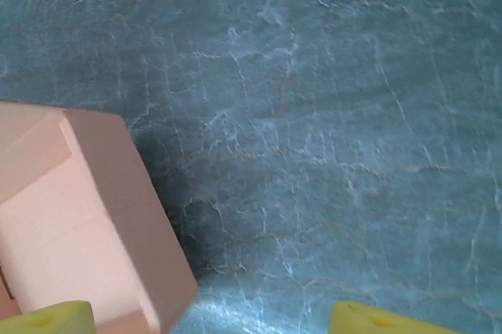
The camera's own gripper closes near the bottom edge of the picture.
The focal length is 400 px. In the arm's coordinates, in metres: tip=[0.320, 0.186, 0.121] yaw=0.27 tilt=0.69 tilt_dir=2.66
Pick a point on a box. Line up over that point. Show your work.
Box: at (34, 202)
Going straight down, the gripper lands at: (329, 246)
Offset right in the picture ≈ -0.175 m
Offset up in the picture ≈ 0.014 m
Picture right, in the arm's axes = (cos(yaw), sin(yaw)) = (cos(0.27), sin(0.27)) = (0.964, 0.267)
Picture up, in the arm's axes = (-sin(yaw), cos(yaw)) = (-0.267, 0.964)
Move = offset right × picture right + offset up × picture up = -0.175 × (0.964, 0.267) + 0.014 × (-0.267, 0.964) = (-0.172, -0.033) m
Goal = tip + move = (0.320, 0.186) + (-0.172, -0.033) = (0.148, 0.153) m
Length of the move = √((-0.172)² + (-0.033)²) = 0.175 m
Lined up to begin with (within 0.02 m)? 0.175 ≥ 0.02, so no
